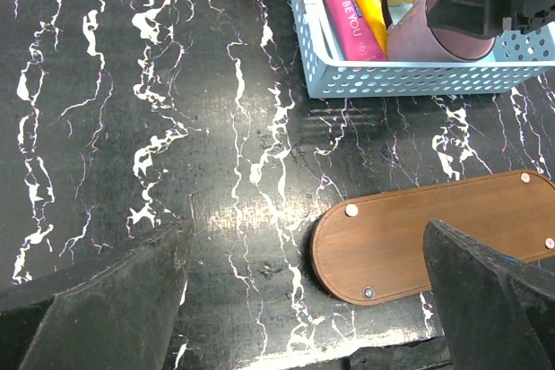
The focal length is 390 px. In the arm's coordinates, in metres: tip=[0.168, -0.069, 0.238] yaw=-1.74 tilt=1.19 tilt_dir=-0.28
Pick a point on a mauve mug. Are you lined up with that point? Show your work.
Mauve mug: at (419, 43)
Where the gripper would land if lowered straight down: (245, 271)
Error right in the image ≈ 0.155 m
Error up in the image ≈ 0.224 m
Image right, in the arm's axes = (cos(yaw), sin(yaw)) = (cos(-1.74), sin(-1.74)) = (-0.168, -0.986)
Image up, in the arm's axes = (-sin(yaw), cos(yaw)) = (0.986, -0.168)
Move = error right × image right + error up × image up = 0.155 × (-0.168, -0.986) + 0.224 × (0.986, -0.168) = (0.195, -0.190) m
New position = tip + move = (0.168, -0.069) + (0.195, -0.190) = (0.363, -0.259) m
Length of the move = √(0.195² + (-0.190)²) = 0.272 m
Lined up (within 0.02 m)? 0.272 ≥ 0.02, so no
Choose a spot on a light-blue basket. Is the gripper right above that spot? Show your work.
Light-blue basket: at (530, 52)
Where the gripper would land if lowered straight down: (245, 271)
Error right in the image ≈ 0.318 m
Error up in the image ≈ 0.258 m
Image right, in the arm's axes = (cos(yaw), sin(yaw)) = (cos(-1.74), sin(-1.74)) = (-0.168, -0.986)
Image up, in the arm's axes = (-sin(yaw), cos(yaw)) = (0.986, -0.168)
Move = error right × image right + error up × image up = 0.318 × (-0.168, -0.986) + 0.258 × (0.986, -0.168) = (0.201, -0.357) m
New position = tip + move = (0.168, -0.069) + (0.201, -0.357) = (0.369, -0.426) m
Length of the move = √(0.201² + (-0.357)²) = 0.410 m
Lined up (within 0.02 m)? 0.410 ≥ 0.02, so no
